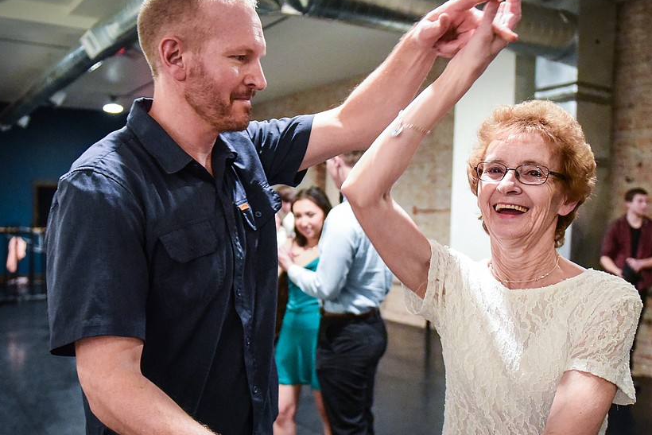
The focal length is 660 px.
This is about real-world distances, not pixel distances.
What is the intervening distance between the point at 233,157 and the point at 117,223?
369 millimetres

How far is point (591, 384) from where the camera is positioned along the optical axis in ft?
3.91

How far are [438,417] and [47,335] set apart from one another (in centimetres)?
527

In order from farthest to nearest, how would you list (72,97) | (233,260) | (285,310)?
(72,97), (285,310), (233,260)

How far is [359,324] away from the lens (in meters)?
2.98

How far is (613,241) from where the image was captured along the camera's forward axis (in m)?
5.74

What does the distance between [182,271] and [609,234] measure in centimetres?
525

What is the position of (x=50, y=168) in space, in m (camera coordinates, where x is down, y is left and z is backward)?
(-1.01, 5.80, -14.47)

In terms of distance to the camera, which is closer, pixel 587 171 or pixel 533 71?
pixel 587 171

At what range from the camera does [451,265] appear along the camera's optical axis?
4.88 feet

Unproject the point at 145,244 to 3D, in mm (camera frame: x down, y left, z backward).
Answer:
(53, 344, -1292)

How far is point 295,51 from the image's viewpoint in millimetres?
8919

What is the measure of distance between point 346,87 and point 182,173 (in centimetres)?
910

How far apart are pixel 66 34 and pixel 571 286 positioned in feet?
28.3

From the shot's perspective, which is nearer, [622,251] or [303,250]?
[303,250]

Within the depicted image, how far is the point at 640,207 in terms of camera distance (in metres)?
5.69

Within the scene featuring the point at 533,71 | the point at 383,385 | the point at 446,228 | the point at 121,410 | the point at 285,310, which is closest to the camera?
the point at 121,410

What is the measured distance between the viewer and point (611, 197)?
6303mm

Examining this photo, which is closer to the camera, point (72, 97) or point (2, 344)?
point (2, 344)

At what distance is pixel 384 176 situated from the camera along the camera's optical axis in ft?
4.56

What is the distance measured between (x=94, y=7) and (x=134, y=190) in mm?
7281

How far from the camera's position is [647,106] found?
6.05 meters

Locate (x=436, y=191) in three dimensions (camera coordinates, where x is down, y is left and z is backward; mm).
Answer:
(-341, -1449, -8574)
